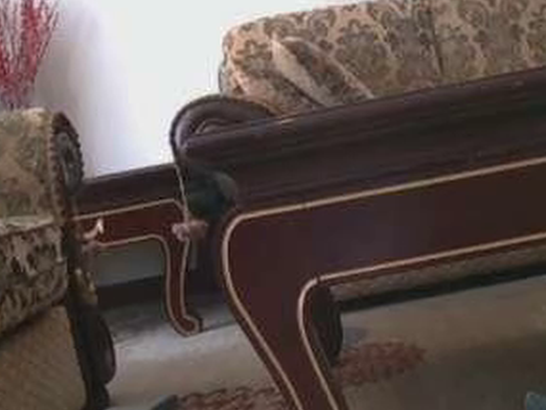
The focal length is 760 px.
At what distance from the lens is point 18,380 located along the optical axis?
4.109 feet

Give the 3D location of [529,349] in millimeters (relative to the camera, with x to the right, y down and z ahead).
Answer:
(510, 287, 1462)

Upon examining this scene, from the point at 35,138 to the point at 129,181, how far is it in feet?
2.049

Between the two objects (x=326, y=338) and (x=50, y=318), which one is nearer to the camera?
(x=50, y=318)

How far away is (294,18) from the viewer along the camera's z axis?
2.706m

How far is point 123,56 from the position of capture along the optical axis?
301.1cm

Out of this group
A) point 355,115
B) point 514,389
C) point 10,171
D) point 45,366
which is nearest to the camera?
point 355,115

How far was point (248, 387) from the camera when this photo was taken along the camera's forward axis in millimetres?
1595

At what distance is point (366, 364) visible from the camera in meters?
1.593

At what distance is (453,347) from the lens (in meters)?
1.585

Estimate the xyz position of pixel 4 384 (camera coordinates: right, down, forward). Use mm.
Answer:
(-422, 284, 1204)

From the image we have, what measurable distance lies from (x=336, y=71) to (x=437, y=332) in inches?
33.58

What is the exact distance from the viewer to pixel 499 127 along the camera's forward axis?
890 mm

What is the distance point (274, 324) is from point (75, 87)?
231.4 cm

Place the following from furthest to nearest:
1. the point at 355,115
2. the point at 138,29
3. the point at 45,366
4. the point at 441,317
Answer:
the point at 138,29
the point at 441,317
the point at 45,366
the point at 355,115

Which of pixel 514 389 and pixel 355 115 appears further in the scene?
pixel 514 389

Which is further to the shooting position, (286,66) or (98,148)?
(98,148)

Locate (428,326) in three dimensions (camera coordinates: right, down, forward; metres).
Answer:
(0.377, 0.296, 1.808)

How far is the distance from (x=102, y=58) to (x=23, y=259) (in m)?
1.914

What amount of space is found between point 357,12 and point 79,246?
1.450 m

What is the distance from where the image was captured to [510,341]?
154.7cm

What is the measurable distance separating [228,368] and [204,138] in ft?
3.363

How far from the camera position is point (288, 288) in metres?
0.927
